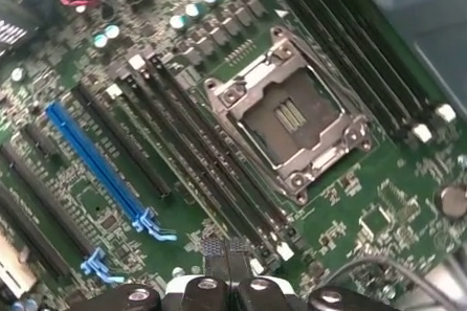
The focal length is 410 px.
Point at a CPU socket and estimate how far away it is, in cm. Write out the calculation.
Pixel: (286, 117)
Opposite edges: (250, 65), (333, 164)
Span in the image = √((333 − 250)² + (164 − 65)²) = 129 px
Real span ≈ 8.5 cm
Distance = focal length × real span ÷ span in the image = 410 × 8.5 ÷ 129 = 27.0 cm
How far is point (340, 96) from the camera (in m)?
0.273
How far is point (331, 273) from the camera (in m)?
0.268
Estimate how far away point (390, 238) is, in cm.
27.5
